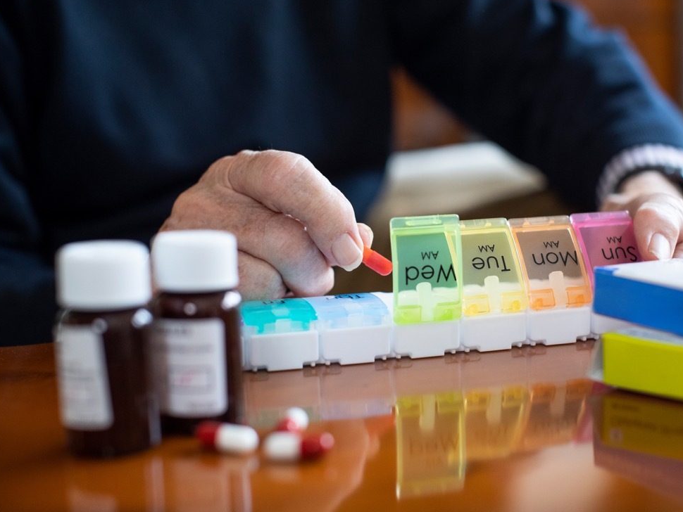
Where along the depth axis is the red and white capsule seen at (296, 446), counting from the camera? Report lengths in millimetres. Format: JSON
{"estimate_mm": 421}
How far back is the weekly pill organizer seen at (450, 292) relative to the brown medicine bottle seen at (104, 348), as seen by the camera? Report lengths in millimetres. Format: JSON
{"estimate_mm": 115}
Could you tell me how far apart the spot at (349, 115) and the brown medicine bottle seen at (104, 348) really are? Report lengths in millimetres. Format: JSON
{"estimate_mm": 497}
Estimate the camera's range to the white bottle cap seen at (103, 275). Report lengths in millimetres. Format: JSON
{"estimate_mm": 407}
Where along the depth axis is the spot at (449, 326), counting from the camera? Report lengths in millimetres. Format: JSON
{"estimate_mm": 526}
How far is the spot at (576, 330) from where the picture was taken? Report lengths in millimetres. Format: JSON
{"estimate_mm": 541}
